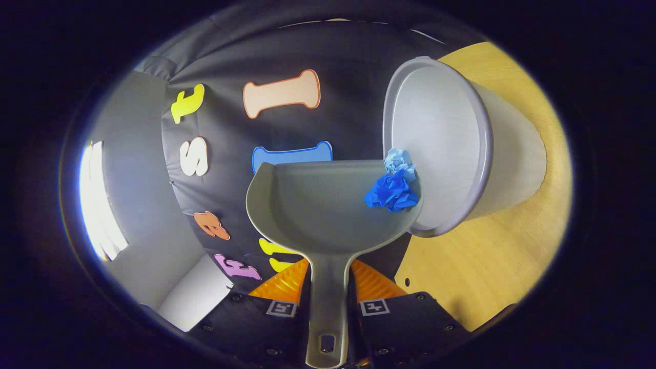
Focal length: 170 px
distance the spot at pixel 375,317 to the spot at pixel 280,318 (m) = 0.048
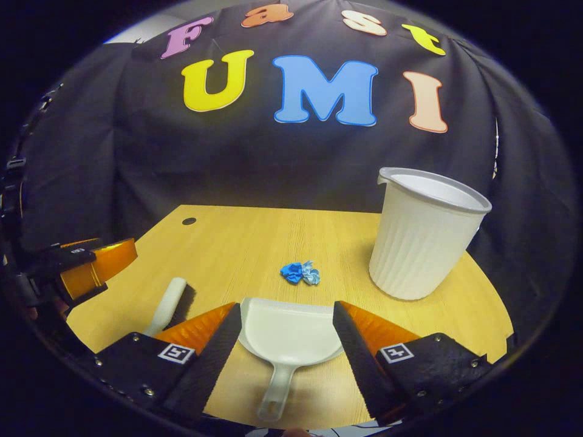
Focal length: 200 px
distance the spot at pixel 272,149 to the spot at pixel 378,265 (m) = 0.499
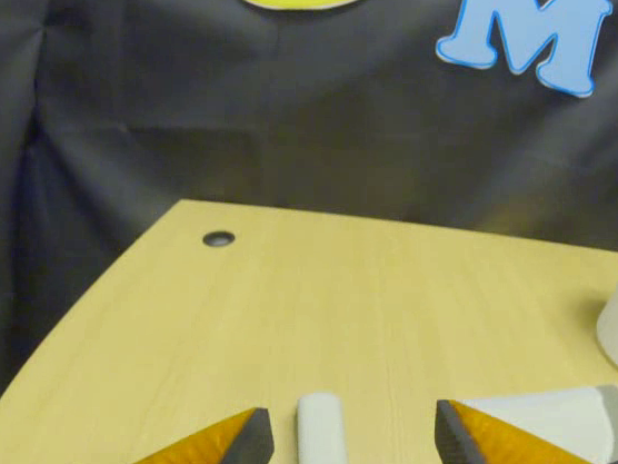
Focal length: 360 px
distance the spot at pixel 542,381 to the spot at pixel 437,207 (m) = 0.482
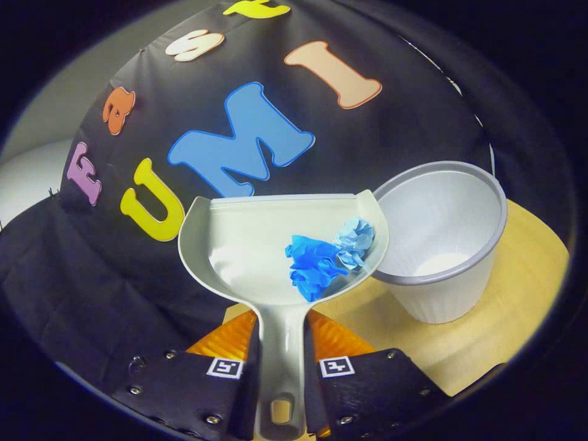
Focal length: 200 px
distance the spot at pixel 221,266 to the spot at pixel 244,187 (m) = 0.435
